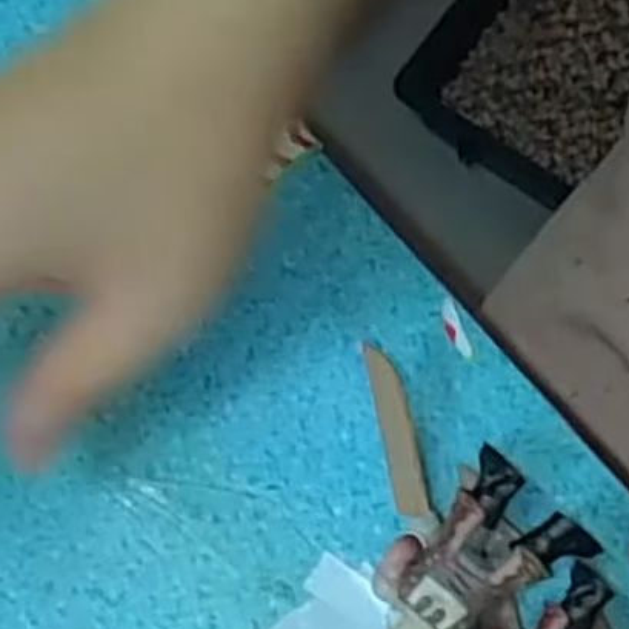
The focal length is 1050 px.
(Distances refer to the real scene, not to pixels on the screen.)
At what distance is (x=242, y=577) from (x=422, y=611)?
51 mm

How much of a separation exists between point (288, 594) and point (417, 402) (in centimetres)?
6.2

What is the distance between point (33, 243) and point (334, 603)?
0.403 ft

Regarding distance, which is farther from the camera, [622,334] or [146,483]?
[622,334]

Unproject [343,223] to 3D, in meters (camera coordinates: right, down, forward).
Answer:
(0.009, -0.025, 0.301)

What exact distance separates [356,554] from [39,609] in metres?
0.085

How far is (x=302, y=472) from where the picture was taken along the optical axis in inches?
11.15

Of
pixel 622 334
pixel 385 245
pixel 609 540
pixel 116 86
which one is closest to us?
pixel 116 86

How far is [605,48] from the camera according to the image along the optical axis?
1039mm

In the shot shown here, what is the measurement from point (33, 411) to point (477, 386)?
0.117 m

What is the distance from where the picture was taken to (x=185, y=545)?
0.281 m

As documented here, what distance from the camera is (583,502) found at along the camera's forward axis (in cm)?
27.3

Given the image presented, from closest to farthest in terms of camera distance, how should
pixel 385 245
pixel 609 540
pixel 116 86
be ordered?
pixel 116 86, pixel 609 540, pixel 385 245

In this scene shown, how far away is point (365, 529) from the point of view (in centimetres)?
27.6

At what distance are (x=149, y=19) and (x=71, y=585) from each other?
0.147 metres

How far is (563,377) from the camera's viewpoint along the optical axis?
1.427ft

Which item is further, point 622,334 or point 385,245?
point 622,334

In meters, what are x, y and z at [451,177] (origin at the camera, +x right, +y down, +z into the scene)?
(0.136, -0.133, 1.052)

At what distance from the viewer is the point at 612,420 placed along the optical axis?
1.396ft

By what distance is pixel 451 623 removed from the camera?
0.251m

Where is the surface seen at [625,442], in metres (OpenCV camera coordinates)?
(0.128, 0.053, 0.424)

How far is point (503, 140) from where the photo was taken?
3.450ft
